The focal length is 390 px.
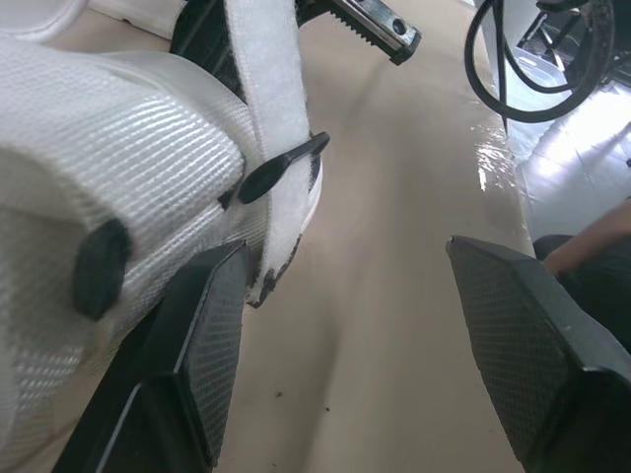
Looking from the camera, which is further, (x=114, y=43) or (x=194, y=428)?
(x=114, y=43)

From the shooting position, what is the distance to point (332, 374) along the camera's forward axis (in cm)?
13.1

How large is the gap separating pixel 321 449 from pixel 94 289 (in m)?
0.08

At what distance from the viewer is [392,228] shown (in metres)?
0.19

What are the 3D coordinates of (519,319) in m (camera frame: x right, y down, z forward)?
(0.036, 0.015, 0.069)

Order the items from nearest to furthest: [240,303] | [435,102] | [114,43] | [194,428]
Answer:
[194,428] → [240,303] → [114,43] → [435,102]

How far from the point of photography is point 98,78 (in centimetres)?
7.7

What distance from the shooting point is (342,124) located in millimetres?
242

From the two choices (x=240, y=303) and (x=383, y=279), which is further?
(x=383, y=279)

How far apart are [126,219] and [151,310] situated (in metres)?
0.02

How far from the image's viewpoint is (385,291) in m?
0.16

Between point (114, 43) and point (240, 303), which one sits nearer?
point (240, 303)

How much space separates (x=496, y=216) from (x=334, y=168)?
100 millimetres

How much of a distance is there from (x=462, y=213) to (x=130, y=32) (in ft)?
0.71

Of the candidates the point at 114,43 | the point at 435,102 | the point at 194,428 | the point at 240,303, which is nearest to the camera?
the point at 194,428

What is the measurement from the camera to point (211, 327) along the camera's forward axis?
0.07 metres

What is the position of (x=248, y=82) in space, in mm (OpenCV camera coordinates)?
(-15, -34, 86)

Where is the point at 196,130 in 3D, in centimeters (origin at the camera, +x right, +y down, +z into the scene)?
(-2.5, -2.2, 8.2)

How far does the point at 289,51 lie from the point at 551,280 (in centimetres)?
7.8

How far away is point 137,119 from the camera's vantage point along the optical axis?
2.87 inches

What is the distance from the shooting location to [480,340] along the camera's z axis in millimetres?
86

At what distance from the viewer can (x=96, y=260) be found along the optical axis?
2.47 inches

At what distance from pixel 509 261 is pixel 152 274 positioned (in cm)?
6.8
